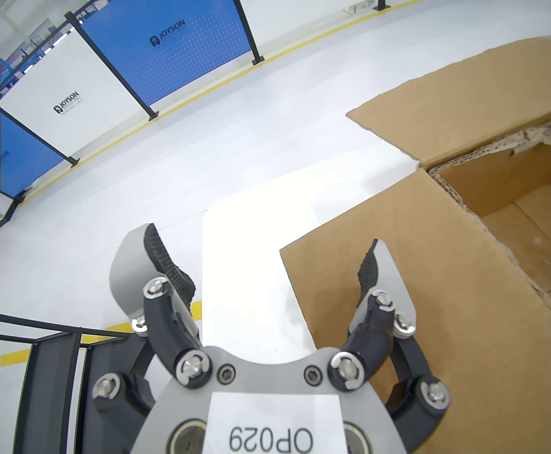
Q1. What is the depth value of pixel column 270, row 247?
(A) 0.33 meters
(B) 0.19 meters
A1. A

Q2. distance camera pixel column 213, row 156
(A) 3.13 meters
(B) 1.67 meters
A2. B

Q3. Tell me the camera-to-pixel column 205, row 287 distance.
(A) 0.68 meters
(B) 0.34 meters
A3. B

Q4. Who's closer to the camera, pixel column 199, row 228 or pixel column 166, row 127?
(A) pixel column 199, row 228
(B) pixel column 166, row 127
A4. A

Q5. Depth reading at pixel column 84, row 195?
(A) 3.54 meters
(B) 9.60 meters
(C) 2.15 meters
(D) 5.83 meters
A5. C

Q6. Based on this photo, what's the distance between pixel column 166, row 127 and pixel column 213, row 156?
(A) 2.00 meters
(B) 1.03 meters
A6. B

